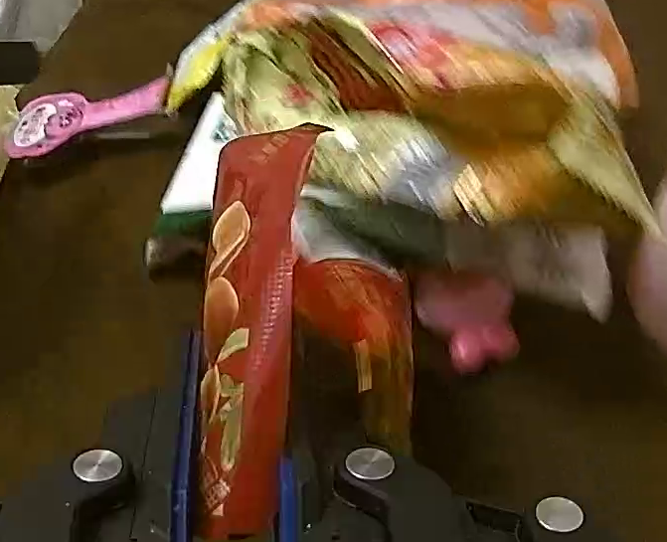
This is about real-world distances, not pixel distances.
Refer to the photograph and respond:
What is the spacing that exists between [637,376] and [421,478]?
0.137m

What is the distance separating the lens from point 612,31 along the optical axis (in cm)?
19.3

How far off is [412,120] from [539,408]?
0.097m

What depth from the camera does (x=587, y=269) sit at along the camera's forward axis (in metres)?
0.150

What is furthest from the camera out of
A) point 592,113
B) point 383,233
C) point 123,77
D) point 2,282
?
point 123,77

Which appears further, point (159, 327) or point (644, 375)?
point (159, 327)

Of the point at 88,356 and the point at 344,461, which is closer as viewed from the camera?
the point at 344,461

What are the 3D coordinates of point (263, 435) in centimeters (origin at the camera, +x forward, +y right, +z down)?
(8.9, -1.0, 2.4)

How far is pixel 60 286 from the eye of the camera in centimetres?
23.5

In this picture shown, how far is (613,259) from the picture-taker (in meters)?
0.211

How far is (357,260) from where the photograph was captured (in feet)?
0.523

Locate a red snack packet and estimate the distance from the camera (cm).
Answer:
(245,322), 9.3 cm

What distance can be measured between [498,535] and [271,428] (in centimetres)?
3.7

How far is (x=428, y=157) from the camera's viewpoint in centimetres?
15.5

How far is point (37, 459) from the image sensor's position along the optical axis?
188mm

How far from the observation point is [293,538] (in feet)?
0.239

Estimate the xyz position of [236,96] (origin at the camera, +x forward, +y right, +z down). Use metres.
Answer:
(0.196, -0.032, -0.057)
